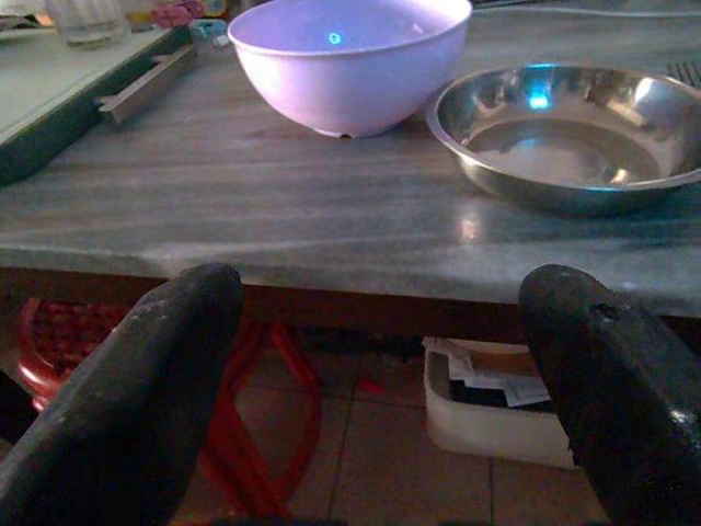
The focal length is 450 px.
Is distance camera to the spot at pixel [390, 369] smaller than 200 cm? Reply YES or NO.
YES
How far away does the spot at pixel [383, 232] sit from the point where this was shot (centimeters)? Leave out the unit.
21.5
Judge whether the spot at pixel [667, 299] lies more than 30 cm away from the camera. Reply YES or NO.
NO
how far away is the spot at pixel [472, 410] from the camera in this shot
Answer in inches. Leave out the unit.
26.6
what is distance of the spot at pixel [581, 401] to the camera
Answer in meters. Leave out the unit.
0.077
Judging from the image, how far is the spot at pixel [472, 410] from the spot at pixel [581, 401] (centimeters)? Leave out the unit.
64.7
